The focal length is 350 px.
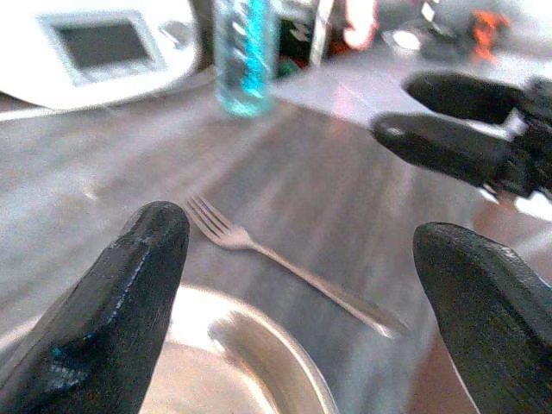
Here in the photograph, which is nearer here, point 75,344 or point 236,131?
point 75,344

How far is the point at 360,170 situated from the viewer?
0.356 metres

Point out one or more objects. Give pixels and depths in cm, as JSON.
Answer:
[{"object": "plate", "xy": [251, 346], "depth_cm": 17.3}]

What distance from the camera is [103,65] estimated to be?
0.394 m

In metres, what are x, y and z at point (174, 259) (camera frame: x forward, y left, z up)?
(0.088, 0.026, -0.013)

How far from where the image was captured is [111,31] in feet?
1.335

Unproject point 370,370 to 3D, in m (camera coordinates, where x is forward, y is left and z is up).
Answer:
(0.189, -0.049, -0.089)

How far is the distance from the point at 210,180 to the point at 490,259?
0.880 feet

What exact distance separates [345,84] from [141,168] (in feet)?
1.235

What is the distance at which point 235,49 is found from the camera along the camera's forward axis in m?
0.391

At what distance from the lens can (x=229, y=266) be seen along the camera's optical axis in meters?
0.238

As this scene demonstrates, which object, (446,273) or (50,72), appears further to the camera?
(50,72)

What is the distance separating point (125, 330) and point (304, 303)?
0.167m

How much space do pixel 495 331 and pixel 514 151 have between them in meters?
0.146

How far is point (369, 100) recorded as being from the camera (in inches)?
20.41

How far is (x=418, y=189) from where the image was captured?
0.337m

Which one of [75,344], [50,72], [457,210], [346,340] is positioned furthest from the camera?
[50,72]

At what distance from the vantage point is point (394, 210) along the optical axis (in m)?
0.305
